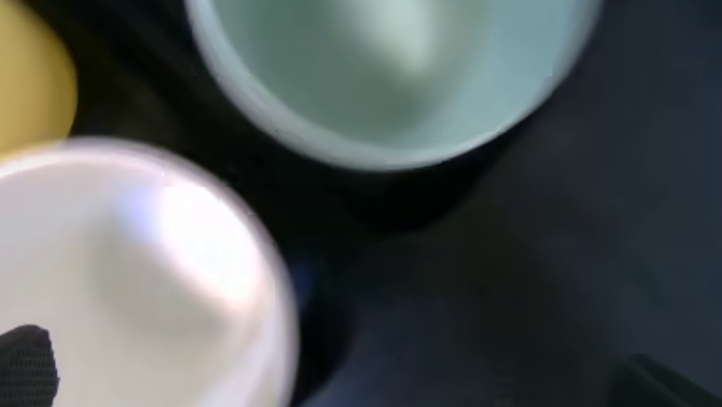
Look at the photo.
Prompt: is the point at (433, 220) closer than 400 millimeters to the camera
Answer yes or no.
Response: Yes.

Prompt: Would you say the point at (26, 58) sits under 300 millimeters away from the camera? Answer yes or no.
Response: Yes.

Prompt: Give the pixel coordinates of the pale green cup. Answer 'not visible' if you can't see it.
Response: (381, 11)

